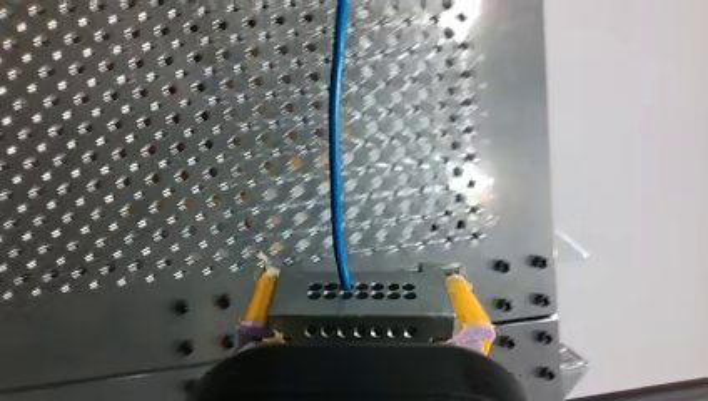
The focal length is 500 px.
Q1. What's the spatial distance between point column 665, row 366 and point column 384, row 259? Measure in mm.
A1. I'd say 262 mm.

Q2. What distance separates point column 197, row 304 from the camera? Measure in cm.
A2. About 37.0 cm.

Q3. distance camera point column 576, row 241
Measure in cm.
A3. The depth is 39.9 cm.

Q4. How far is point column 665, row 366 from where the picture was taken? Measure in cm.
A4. Roughly 42.6 cm.

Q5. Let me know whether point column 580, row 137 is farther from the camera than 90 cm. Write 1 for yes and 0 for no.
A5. 0

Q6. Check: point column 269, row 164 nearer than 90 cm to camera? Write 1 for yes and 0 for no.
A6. 1

